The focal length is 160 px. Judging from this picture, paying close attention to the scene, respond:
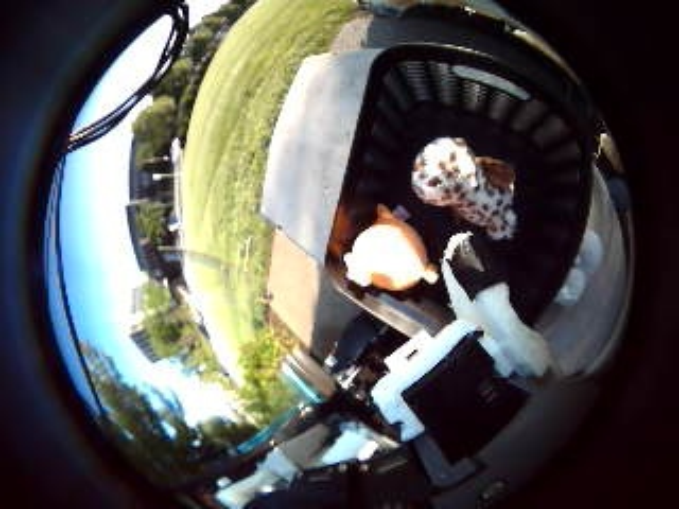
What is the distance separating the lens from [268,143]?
4.246 feet

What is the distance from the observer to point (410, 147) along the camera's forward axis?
0.247 meters

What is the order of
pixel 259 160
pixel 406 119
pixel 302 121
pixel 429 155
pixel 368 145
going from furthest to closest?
pixel 259 160
pixel 302 121
pixel 406 119
pixel 368 145
pixel 429 155

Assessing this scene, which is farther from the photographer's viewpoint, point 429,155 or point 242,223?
point 242,223

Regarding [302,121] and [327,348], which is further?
[327,348]

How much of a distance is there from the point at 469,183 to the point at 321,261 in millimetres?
390

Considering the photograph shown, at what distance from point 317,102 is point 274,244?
1399 millimetres

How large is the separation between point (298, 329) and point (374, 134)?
6.420ft

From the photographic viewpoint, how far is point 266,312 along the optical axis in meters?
2.163

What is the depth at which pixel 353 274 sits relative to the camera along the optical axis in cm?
22.8

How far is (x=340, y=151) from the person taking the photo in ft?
1.080

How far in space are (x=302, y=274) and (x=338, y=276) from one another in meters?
1.220

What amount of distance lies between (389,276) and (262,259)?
6.028 feet

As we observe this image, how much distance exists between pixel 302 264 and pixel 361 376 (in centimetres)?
113.9

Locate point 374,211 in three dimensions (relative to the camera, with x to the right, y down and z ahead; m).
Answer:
(0.065, -0.071, 0.285)

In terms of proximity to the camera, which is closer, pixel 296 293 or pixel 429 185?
pixel 429 185

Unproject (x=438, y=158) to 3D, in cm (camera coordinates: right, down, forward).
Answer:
(10.7, -9.9, 14.0)

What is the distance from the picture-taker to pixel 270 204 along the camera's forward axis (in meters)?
0.534

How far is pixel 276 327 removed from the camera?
81.69 inches

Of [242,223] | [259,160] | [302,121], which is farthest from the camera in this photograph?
[242,223]

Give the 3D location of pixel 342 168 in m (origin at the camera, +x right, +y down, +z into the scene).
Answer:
(0.009, -0.184, 0.338)

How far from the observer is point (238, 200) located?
1868 mm

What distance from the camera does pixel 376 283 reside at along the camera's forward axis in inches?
9.04
